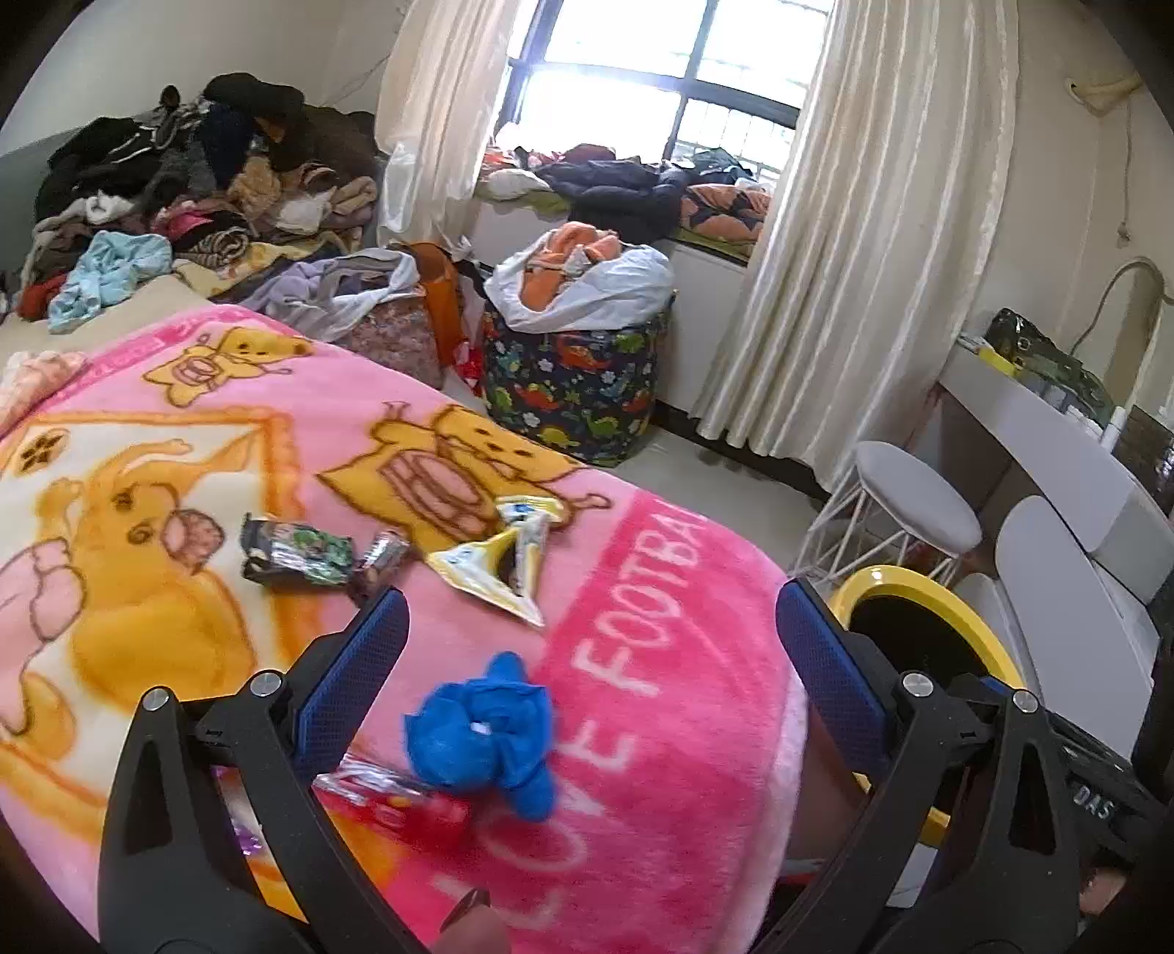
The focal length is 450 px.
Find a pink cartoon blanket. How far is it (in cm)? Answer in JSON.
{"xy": [210, 419], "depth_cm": 32.0}
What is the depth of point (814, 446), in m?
1.336
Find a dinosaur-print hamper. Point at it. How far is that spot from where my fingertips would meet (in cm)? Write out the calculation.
Where the fingertips would meet: at (586, 586), depth ≈ 13.1 cm
Dinosaur-print hamper: at (580, 392), depth ≈ 116.7 cm
Forward = object depth − fingertip depth = 116.7 − 13.1 = 103.6 cm
Right of the fingertips ≈ -1.6 cm
Down from the fingertips ≈ -23.2 cm
Total distance = √(forward² + right² + down²) = √(103.6² + (-1.6)² + (-23.2)²) = 106.2 cm
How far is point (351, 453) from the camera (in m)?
0.325
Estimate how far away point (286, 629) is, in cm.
19.3
